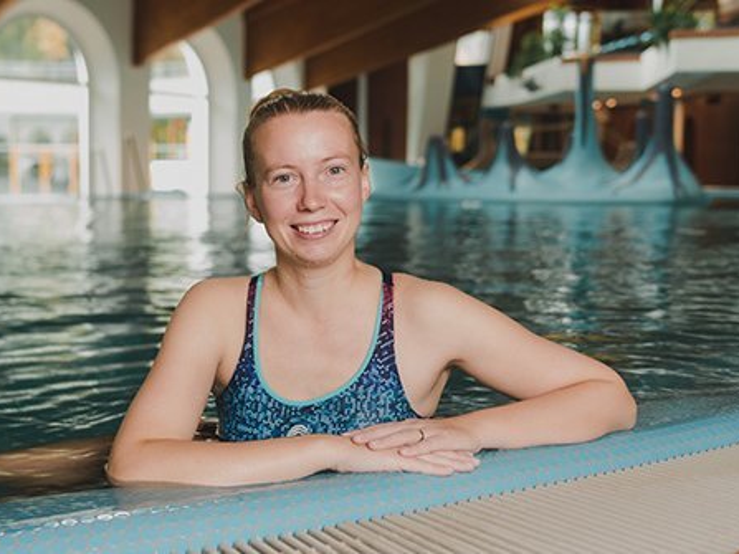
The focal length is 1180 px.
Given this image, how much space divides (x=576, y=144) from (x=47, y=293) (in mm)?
15289

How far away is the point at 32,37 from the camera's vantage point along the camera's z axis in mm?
22446

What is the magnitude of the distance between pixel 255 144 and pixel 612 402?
77cm

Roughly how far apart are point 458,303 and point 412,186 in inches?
835

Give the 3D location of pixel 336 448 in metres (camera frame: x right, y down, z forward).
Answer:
(-0.05, 0.27, 1.84)

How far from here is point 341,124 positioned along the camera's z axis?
1.89 meters

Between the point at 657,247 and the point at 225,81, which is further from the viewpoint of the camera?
the point at 225,81

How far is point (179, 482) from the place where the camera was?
1.84m

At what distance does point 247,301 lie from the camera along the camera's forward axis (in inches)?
82.0

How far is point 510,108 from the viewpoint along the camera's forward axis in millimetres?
34041

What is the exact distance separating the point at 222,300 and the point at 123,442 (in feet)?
1.00

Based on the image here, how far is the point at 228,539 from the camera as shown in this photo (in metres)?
1.56

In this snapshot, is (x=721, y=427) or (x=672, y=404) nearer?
(x=721, y=427)

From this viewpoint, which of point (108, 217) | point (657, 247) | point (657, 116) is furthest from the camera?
point (657, 116)

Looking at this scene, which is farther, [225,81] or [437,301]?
[225,81]

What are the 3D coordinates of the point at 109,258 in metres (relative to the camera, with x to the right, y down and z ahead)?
(-1.80, -0.13, 8.15)

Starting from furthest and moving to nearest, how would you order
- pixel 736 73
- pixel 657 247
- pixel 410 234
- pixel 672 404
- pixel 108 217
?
pixel 736 73 > pixel 108 217 > pixel 410 234 > pixel 657 247 > pixel 672 404

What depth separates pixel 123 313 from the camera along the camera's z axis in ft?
17.4

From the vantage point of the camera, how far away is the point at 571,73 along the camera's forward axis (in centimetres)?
2736

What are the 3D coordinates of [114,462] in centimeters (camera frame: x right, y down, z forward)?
(-41, 30, 191)

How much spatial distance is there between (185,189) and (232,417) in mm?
25151

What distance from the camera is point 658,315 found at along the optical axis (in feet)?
17.3

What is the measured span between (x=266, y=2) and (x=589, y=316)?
20006mm
